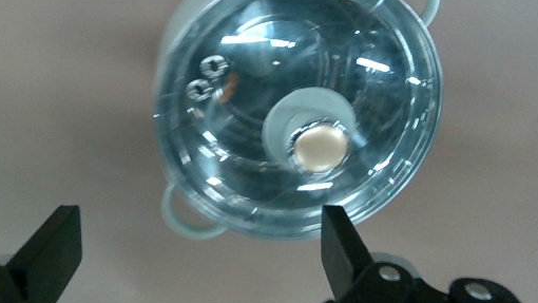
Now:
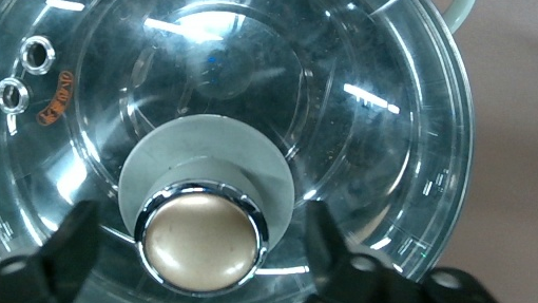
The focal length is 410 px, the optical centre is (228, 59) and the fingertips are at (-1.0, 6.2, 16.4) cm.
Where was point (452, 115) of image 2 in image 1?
[429, 71]
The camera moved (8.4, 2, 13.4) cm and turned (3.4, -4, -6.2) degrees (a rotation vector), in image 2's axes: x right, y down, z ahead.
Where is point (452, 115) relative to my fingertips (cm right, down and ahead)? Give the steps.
Same point in image 1: (429, 71)
Lens distortion: small, but there's too little parallax to triangulate reliably
Estimated depth ≈ 16.6 cm
Right of the camera = (x - centre x) * depth / focal length = (452 - 228) * 16.6 / 410 = 9.1 cm
Down from the camera = (y - centre y) * depth / focal length = (115 - 59) * 16.6 / 410 = 2.3 cm
From the fingertips = (right, down, depth) - fingertips = (9.1, 2.3, 16.6) - (-1.0, 6.2, 16.4) = (10.1, -3.9, 0.2) cm
Between the fingers? no
